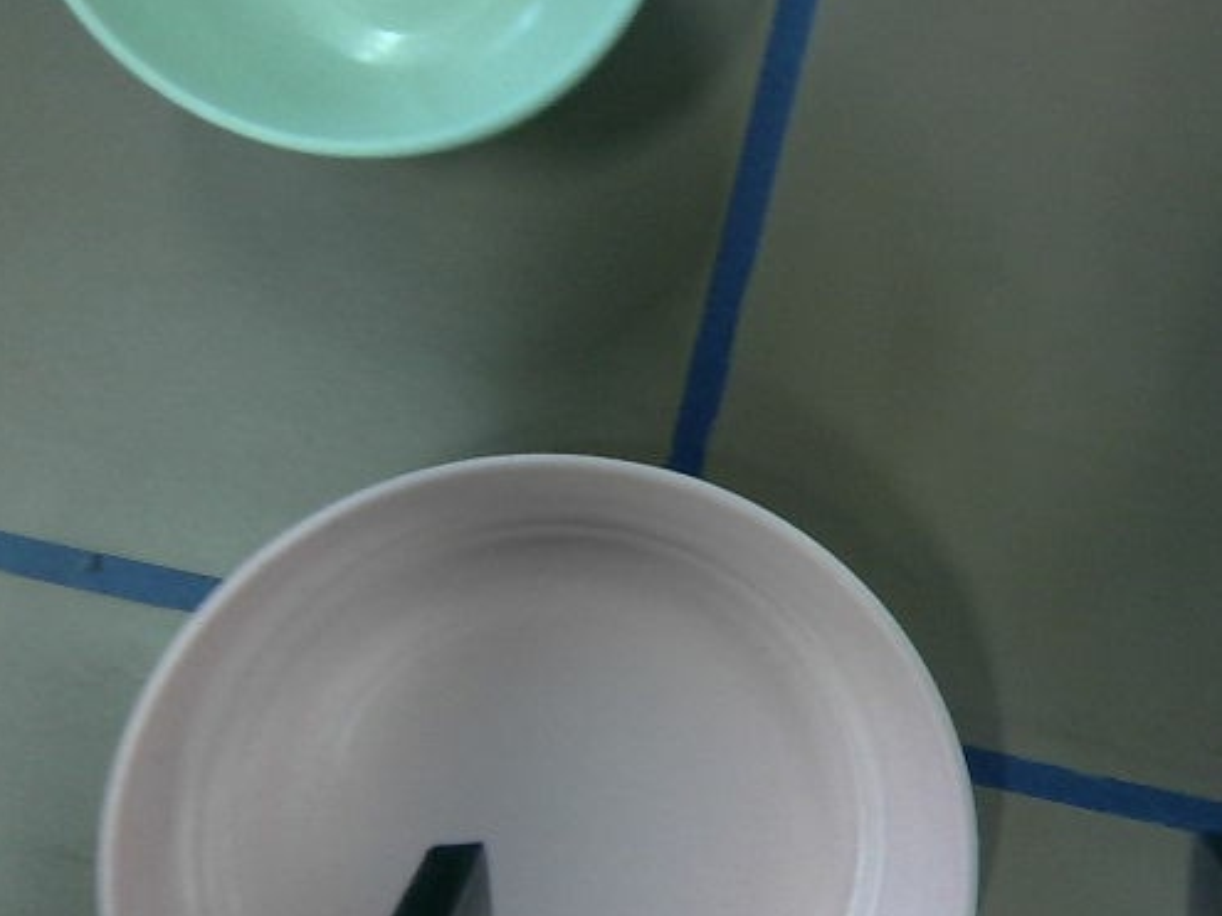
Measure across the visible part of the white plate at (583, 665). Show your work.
True span ≈ 20.9 cm
Opposite edges: (122, 749), (959, 749)
Span in the image = 959 - 122 = 837 px
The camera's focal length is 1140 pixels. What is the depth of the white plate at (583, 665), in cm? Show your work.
Distance from the camera = focal length × true span / span in the image = 1140 × 20.9 / 837 = 28.5 cm
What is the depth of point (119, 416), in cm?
30.2
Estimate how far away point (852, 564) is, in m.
0.317
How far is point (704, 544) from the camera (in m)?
0.300
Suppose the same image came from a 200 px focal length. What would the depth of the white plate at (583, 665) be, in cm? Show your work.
Distance from the camera = focal length × true span / span in the image = 200 × 20.9 / 837 = 5.0 cm
